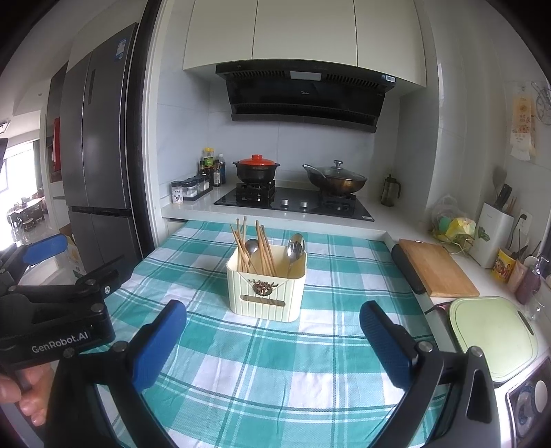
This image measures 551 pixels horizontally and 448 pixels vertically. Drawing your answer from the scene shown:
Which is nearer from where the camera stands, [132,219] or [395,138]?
[132,219]

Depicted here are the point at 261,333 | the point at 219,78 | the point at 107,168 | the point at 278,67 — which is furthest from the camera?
the point at 219,78

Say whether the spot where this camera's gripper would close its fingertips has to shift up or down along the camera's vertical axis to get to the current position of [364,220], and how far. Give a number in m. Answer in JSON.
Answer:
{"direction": "up", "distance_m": 0.118}

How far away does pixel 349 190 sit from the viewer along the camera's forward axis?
3.151ft

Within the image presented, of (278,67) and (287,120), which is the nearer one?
(278,67)

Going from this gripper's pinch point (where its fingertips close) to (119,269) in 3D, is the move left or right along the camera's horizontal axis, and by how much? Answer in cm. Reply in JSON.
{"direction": "left", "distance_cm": 10.4}

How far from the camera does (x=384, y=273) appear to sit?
62.2 cm

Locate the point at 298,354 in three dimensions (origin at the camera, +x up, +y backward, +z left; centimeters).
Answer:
(-22.9, -37.3, -5.2)

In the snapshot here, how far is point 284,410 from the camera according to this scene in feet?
0.858

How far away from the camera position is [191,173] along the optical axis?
1.167m

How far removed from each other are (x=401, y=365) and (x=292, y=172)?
135.0 centimetres

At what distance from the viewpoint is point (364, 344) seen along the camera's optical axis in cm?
38.7

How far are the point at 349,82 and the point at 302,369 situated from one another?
3.938 ft

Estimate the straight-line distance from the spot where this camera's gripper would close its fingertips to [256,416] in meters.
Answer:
0.278

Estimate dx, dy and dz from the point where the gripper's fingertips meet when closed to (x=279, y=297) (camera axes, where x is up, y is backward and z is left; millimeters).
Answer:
(-84, -288, -14)

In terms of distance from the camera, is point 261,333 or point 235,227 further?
point 235,227

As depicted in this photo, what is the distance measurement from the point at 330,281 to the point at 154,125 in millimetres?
934

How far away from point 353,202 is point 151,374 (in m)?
1.079

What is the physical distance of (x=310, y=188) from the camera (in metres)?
1.336

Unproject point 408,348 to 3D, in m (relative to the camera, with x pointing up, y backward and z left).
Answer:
(-0.046, -0.066, -0.057)

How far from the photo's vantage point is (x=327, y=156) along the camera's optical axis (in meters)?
1.243

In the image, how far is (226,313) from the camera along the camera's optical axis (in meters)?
0.462

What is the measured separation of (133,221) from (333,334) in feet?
3.363

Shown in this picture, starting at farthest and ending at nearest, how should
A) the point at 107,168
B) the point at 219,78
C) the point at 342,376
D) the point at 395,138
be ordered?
the point at 395,138
the point at 219,78
the point at 107,168
the point at 342,376

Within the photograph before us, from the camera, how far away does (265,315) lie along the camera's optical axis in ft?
1.467

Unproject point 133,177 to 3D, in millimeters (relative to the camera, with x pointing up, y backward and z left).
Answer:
(284, -800, 645)

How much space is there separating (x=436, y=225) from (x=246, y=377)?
3.136ft
